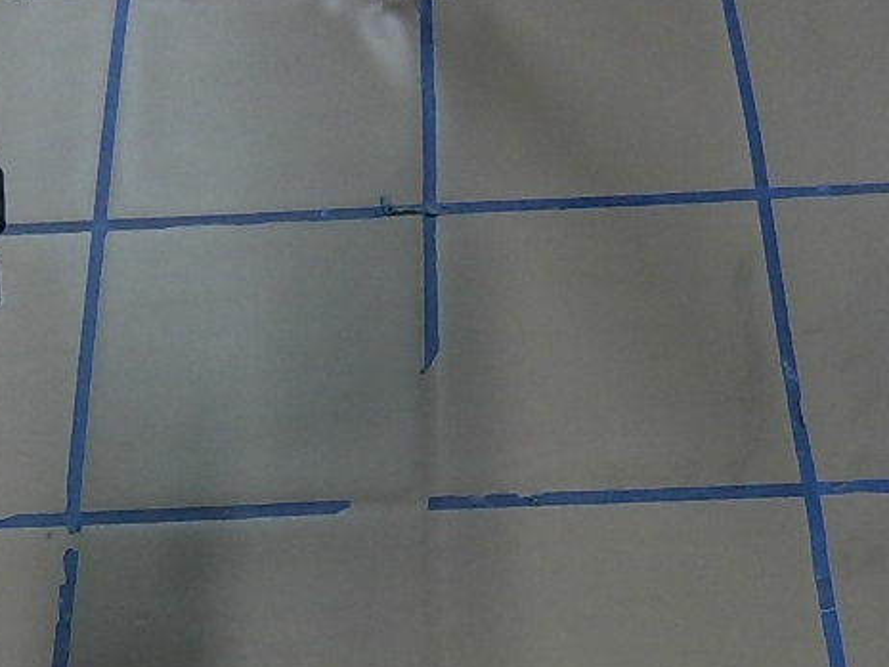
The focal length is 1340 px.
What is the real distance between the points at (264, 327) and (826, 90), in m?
0.459
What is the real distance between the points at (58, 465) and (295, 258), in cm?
22.6
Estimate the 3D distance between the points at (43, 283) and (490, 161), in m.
0.343
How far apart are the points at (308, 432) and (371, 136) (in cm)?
25.5
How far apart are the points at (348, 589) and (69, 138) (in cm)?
44.0
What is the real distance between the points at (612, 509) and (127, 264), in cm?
39.9
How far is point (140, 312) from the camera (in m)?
0.955
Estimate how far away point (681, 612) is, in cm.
84.1
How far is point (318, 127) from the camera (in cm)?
102.5
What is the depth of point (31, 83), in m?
1.051
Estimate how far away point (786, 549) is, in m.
0.859
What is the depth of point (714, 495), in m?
0.871
